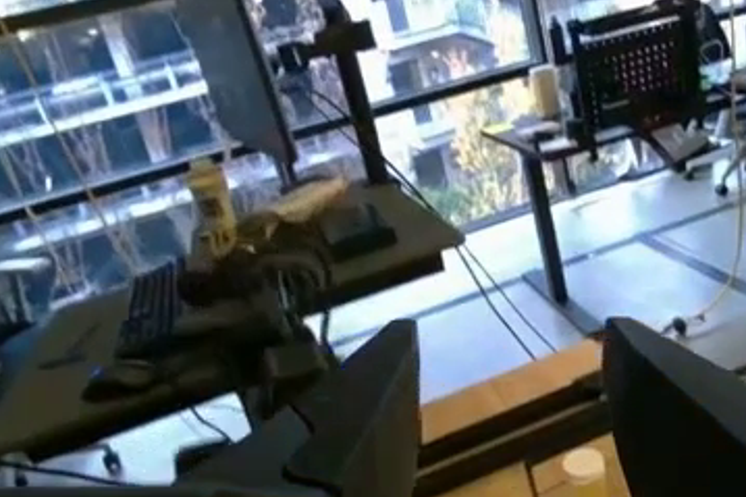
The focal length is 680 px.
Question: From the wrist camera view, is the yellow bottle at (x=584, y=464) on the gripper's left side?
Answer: no

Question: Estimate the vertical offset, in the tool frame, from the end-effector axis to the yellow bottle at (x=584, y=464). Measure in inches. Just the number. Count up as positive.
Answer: -9.3

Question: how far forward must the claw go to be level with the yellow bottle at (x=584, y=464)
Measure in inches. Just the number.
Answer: 10.0

